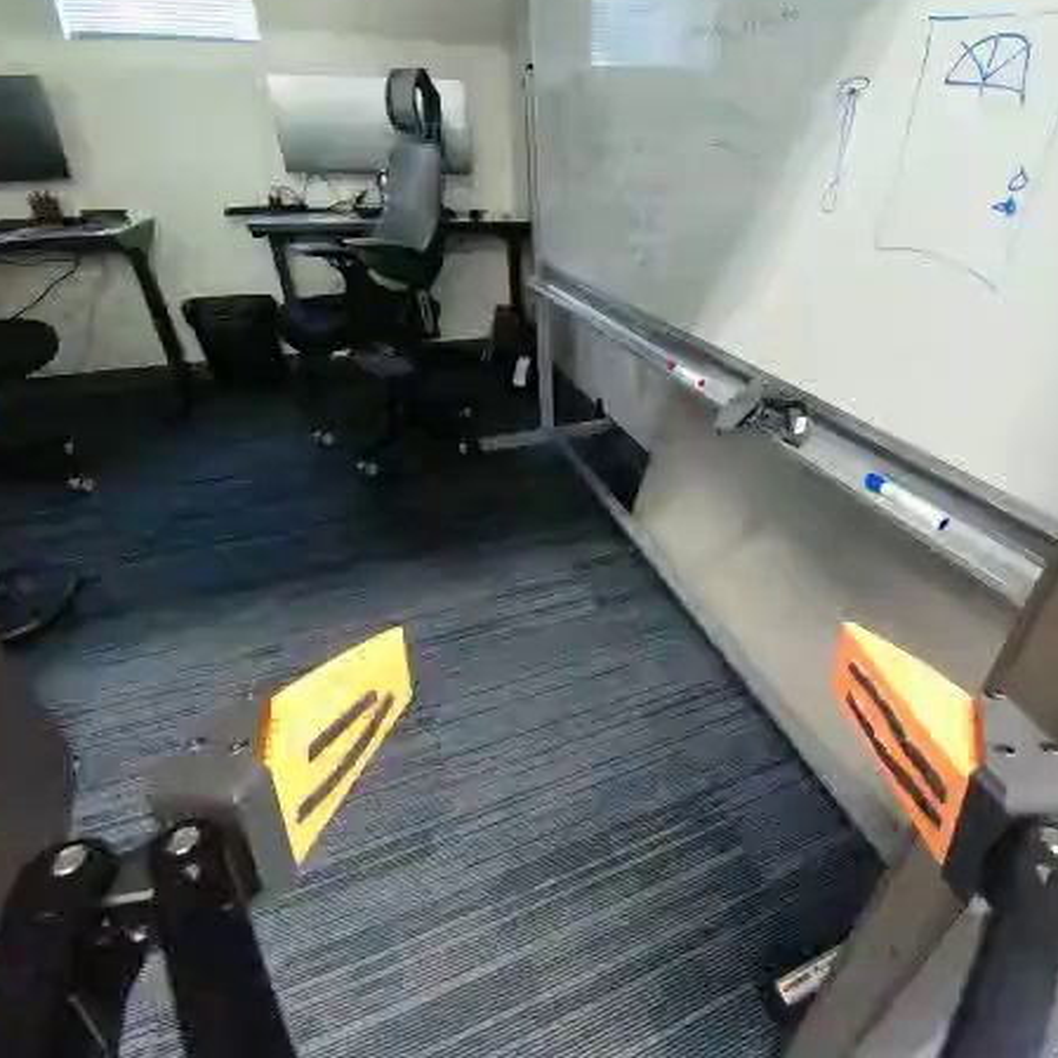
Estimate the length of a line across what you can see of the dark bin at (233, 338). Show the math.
True size: about 40.9 cm
Edges: (231, 295), (237, 384)
Size in pixels = sqrt((237 - 231)^2 + (384 - 295)^2) = 89 px
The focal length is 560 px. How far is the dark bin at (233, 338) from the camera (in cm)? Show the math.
Distance from the camera = focal length * true size / size in pixels = 560 * 40.9 / 89 = 257.3 cm
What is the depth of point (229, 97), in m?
2.357
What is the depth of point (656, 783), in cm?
107.1
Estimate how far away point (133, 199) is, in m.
2.403
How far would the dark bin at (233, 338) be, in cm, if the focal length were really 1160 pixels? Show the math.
Distance from the camera = focal length * true size / size in pixels = 1160 * 40.9 / 89 = 533.1 cm
